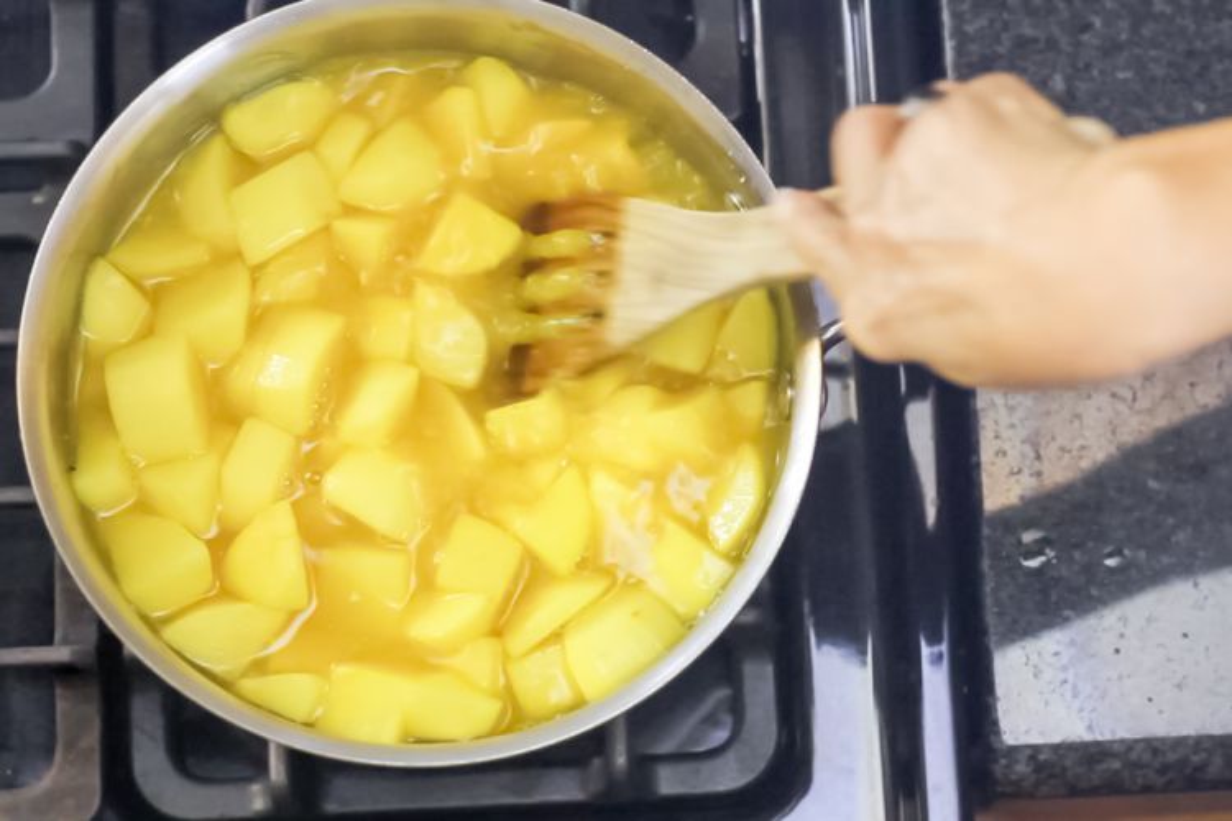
How far is the diced potato seen at (225, 634) from me, looking through this camera?
A. 41 cm
B. 69 cm
Answer: B. 69 cm
What's the depth of the surface at (286, 340) in this frame?
A. 45 cm
B. 29 cm
C. 69 cm
D. 106 cm
Answer: C. 69 cm
Give me the direct distance from the surface at (286, 340) to the diced potato seen at (225, 634).
A. 19 cm
B. 10 cm
C. 35 cm
Answer: B. 10 cm
So how far is the surface at (41, 309) from the surface at (120, 509)?
A. 4 cm
B. 7 cm
C. 14 cm
D. 2 cm
Answer: B. 7 cm
Would you say the surface at (983, 199) or the surface at (41, 309) is farther from the camera?
A. the surface at (983, 199)
B. the surface at (41, 309)
Answer: B. the surface at (41, 309)
Please tell me the depth of the surface at (120, 509) as seen from the camera.
A. 70 cm
B. 329 cm
C. 32 cm
D. 151 cm
Answer: A. 70 cm
